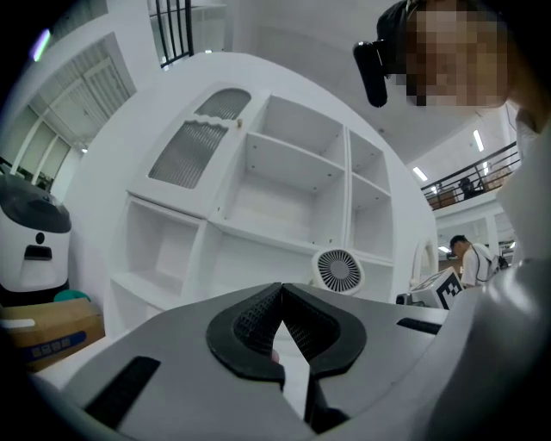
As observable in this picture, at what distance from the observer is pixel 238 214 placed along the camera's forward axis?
55.6cm

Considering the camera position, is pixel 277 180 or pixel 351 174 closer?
pixel 351 174

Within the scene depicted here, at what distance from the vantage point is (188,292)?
0.866 feet

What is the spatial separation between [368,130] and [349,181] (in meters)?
1.194

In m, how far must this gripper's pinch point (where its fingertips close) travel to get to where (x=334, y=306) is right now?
0.053

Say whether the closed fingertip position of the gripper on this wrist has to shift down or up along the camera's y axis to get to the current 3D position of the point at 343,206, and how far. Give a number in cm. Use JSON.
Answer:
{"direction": "up", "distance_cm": 10.2}

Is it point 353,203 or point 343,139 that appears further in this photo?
point 353,203

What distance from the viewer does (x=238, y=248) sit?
0.536 metres

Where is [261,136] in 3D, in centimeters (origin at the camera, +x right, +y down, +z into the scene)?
(-5.5, -28.4, 39.2)

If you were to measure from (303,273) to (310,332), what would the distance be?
1.787 feet

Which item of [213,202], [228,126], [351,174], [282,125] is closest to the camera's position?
[213,202]

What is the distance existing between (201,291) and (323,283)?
1.388 feet

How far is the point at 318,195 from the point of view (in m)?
0.619

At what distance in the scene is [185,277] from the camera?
10.20 inches

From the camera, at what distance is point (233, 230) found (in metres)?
0.367

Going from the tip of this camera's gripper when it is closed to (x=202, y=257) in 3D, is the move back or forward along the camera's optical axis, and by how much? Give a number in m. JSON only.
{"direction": "forward", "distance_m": 0.214}

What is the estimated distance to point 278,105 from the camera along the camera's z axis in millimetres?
510

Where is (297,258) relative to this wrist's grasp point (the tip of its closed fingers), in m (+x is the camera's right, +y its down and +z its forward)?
(0.083, 0.124, 0.473)

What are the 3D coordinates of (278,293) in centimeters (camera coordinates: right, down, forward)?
(0.1, 5.9, 9.7)

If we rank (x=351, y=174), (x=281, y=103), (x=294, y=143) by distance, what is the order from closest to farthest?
(x=351, y=174) → (x=281, y=103) → (x=294, y=143)

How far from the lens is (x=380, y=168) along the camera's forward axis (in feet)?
1.898

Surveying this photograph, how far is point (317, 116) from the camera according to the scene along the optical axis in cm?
52.6

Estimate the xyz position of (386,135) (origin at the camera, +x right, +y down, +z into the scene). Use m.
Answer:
(3.771, -2.939, 3.216)

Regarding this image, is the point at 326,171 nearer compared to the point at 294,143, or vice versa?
the point at 326,171

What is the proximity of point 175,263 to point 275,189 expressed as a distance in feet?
1.815

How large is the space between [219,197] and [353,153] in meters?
0.754

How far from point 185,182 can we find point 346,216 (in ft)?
1.617
